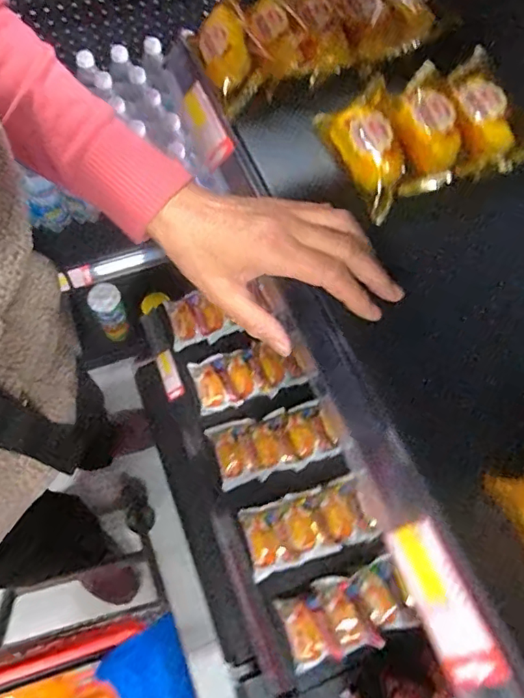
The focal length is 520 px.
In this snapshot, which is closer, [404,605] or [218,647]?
[404,605]

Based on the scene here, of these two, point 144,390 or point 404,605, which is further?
point 144,390

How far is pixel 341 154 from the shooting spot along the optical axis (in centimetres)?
44.4

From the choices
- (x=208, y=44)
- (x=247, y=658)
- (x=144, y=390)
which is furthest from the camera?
(x=144, y=390)

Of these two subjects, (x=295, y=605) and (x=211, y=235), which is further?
(x=295, y=605)

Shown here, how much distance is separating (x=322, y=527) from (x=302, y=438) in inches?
5.57

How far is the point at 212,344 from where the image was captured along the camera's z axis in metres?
0.97

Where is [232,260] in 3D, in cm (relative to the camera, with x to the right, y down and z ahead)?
(-2.1, -6.2, 35.4)

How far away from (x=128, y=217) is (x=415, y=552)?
11.86 inches

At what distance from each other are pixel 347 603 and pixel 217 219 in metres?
0.68

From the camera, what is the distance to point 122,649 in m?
0.58

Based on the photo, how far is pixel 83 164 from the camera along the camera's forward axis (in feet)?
1.16

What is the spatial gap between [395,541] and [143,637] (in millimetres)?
363

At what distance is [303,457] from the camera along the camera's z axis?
912 mm

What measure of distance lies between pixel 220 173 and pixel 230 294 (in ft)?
0.56

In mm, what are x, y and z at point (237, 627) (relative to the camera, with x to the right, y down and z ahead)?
(-51, 546, 1099)

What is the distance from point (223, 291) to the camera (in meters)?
0.36

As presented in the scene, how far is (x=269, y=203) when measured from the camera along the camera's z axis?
37.2 cm

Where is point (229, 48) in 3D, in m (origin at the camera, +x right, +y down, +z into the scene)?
(-0.029, -0.268, 0.439)

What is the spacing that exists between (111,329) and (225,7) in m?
0.88

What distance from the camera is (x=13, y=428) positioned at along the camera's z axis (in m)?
0.36

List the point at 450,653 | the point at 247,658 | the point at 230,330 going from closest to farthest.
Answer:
1. the point at 450,653
2. the point at 230,330
3. the point at 247,658

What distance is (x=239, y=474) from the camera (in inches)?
34.47
